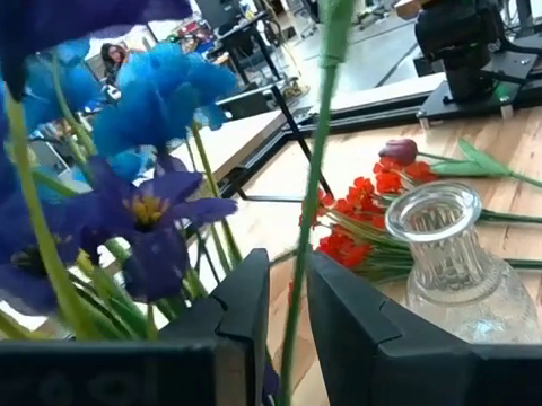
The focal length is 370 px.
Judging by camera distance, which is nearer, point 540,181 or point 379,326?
point 379,326

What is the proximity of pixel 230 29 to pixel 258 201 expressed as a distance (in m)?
3.893

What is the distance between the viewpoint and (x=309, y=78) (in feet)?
14.000

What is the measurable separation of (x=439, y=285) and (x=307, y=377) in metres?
0.157

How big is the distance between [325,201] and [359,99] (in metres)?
0.398

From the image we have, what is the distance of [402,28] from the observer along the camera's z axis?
14.406 feet

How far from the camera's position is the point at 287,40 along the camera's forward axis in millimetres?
5059

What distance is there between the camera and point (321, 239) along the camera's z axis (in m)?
0.411

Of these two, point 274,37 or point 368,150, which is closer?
point 368,150

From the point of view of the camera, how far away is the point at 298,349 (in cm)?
33.6

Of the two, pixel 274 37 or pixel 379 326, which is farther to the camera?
pixel 274 37

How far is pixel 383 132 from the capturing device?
612mm

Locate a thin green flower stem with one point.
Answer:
[312, 193]

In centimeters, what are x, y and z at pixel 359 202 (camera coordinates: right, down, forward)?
(10.8, -0.1, 45.1)

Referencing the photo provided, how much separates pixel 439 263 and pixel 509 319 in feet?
0.183

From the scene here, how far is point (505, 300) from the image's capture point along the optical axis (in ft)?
0.672

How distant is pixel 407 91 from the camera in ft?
2.215

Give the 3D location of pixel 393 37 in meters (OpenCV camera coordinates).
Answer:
(1.403, -1.900, 4.240)
